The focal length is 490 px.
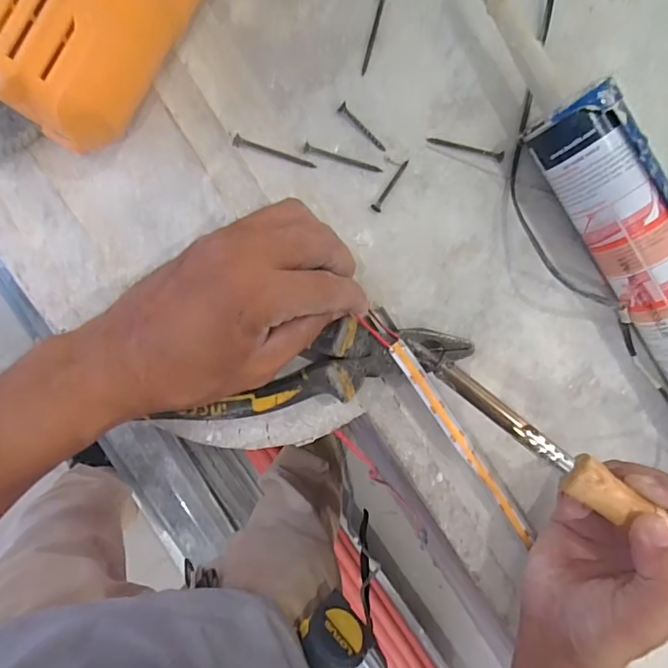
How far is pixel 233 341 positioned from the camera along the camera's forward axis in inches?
8.21

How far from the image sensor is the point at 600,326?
321mm

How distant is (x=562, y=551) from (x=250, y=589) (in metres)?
0.320

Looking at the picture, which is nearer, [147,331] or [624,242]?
[147,331]

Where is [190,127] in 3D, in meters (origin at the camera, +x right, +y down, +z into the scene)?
(-0.080, -0.116, 0.272)

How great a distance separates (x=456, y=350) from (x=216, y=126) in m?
0.188

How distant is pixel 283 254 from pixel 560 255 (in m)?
0.197

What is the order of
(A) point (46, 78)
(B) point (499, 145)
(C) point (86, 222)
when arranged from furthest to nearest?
(B) point (499, 145)
(C) point (86, 222)
(A) point (46, 78)

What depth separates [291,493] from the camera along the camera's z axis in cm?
68.8

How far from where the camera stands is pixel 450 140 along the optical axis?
0.974 ft

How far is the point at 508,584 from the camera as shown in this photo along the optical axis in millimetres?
322

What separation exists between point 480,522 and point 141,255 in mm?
268

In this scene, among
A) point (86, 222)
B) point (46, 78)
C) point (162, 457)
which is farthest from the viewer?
point (162, 457)

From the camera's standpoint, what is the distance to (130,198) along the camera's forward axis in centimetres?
27.1

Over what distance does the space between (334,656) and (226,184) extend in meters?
0.418

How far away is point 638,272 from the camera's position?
276 mm

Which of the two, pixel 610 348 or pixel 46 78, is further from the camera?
pixel 610 348

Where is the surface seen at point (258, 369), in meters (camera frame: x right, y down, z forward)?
(-0.036, 0.017, 0.234)

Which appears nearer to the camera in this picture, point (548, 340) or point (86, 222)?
point (86, 222)

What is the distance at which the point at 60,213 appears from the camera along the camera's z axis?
267 mm

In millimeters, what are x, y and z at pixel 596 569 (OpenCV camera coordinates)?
(152, 136, 281)

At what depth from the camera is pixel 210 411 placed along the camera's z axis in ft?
0.868

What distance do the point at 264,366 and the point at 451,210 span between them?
15.6cm
